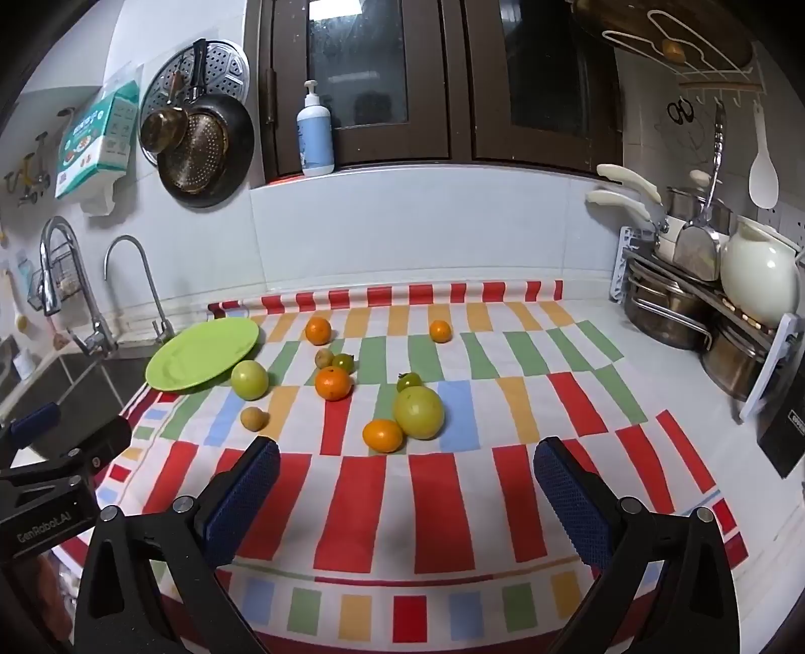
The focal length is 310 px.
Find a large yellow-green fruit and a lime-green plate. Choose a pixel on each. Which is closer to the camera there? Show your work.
Large yellow-green fruit: at (417, 405), depth ≈ 28.1 cm
Lime-green plate: at (205, 350), depth ≈ 45.9 cm
Compare the depths: 28.1 < 45.9
Answer: large yellow-green fruit
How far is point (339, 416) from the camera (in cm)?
33.0
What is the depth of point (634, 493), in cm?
20.7
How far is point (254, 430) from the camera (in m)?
0.307
